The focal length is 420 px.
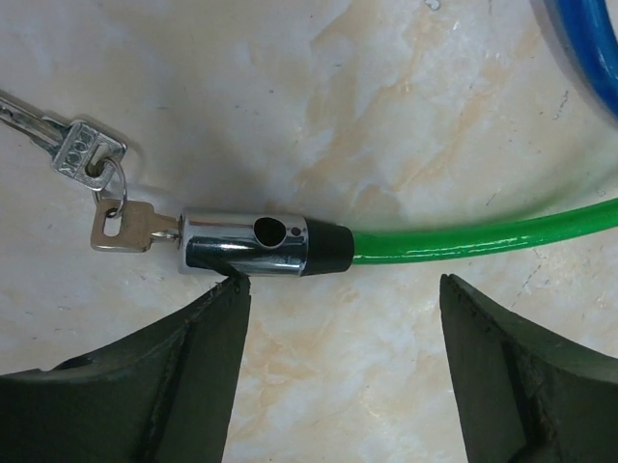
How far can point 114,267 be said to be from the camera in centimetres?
15.1

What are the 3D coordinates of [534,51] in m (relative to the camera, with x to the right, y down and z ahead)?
(0.082, -0.066, 0.144)

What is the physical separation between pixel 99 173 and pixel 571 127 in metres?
0.176

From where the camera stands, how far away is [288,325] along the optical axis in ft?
0.583

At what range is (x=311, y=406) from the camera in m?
0.203

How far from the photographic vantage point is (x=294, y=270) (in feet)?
0.460

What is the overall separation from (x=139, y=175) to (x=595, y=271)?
0.214m

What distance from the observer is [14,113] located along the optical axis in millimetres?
124

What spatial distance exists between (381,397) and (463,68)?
15.9 centimetres

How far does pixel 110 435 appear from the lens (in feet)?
0.213

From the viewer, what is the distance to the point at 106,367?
73 mm

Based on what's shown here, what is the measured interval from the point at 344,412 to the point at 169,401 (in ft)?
0.474

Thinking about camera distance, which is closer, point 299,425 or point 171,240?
point 171,240

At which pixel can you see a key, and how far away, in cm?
(122, 230), 13.3 cm

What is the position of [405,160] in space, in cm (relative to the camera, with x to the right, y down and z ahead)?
(3.6, -2.7, 15.4)

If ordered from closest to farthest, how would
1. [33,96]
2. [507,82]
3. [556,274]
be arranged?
[33,96]
[507,82]
[556,274]

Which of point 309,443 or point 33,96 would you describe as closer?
point 33,96

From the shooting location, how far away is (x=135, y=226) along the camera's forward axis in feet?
0.436
